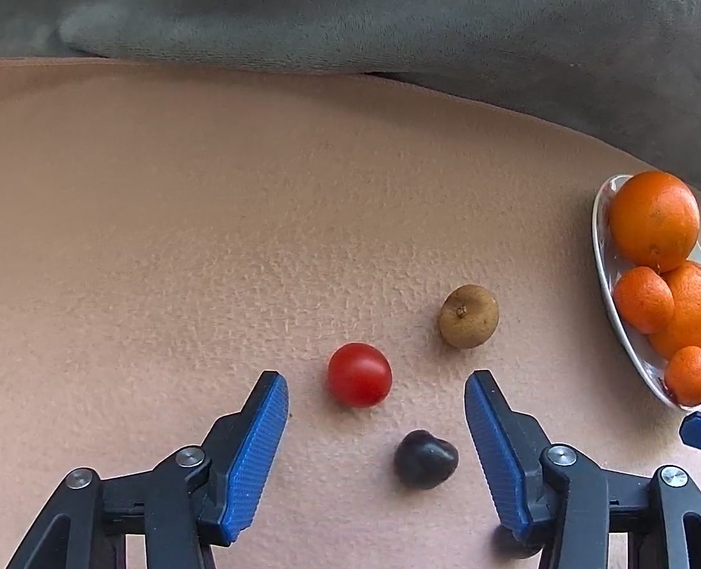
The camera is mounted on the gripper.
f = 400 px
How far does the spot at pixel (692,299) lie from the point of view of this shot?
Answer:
17.5 centimeters.
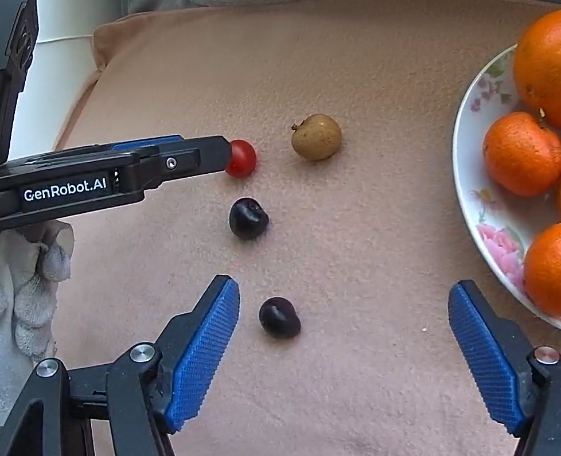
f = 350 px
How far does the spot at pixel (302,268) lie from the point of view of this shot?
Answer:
19.9 centimeters.
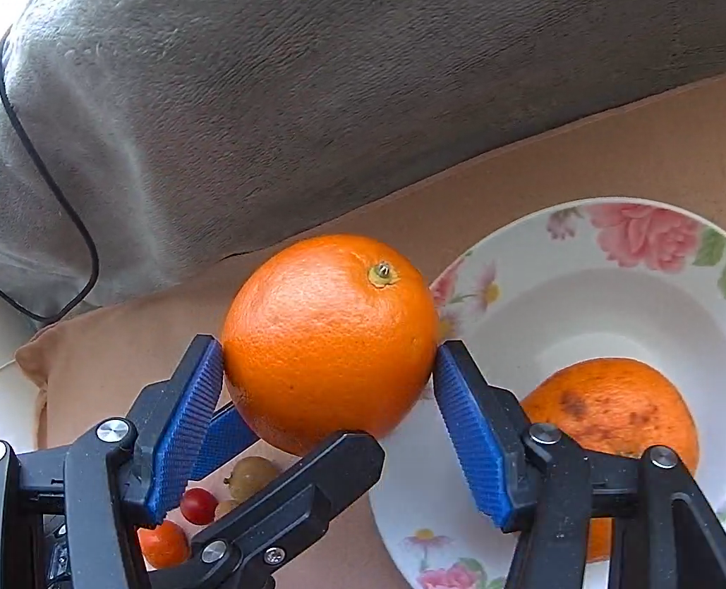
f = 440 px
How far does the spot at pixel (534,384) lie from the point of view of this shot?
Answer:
14.5 centimeters.
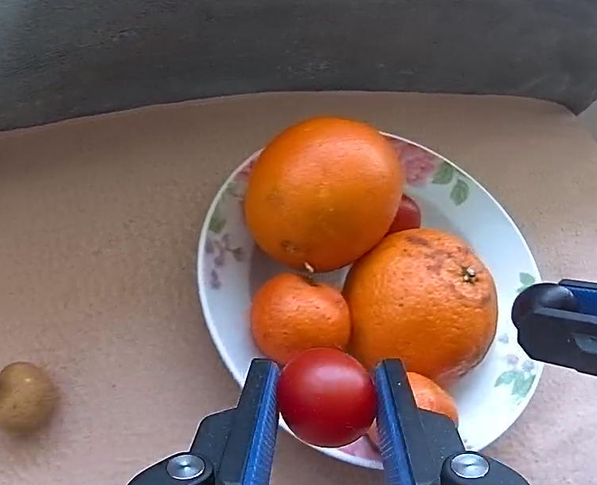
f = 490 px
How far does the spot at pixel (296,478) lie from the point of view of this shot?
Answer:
18.9 centimeters.
